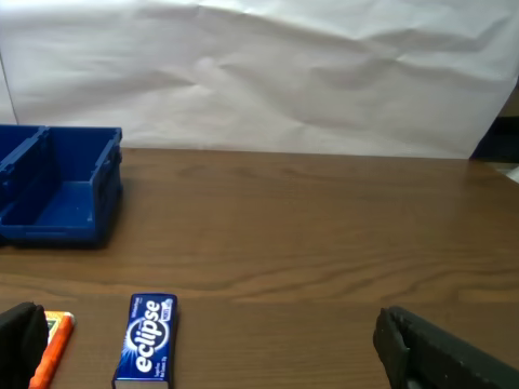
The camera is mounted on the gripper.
If the camera pans left, does the blue pack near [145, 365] leave the frame earlier or later than whatever is at the centre right now?
1: earlier
2: later
2
Swiping the blue pack toward the gripper: right or left, from the camera's view?
1: left
2: right
2
